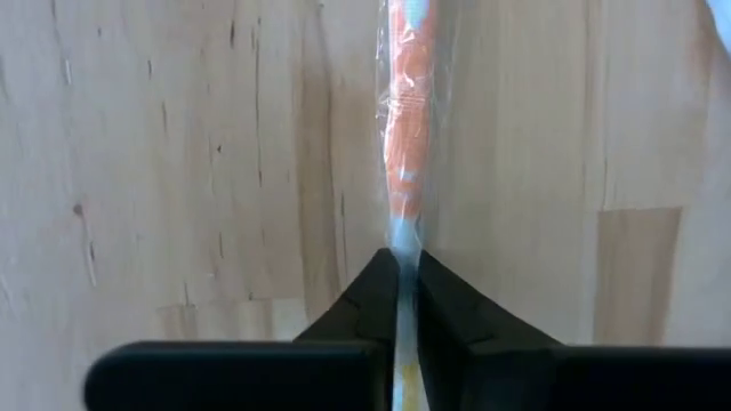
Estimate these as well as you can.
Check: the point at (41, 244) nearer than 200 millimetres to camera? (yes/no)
Yes.
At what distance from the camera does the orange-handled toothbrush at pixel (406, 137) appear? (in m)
Approx. 0.102 metres.
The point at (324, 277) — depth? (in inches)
Approx. 4.1 inches.
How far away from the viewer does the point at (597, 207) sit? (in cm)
Approx. 11.4 centimetres.
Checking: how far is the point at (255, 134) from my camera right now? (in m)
Approx. 0.098 metres.
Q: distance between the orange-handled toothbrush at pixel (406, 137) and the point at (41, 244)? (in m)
Approx. 0.098 metres.
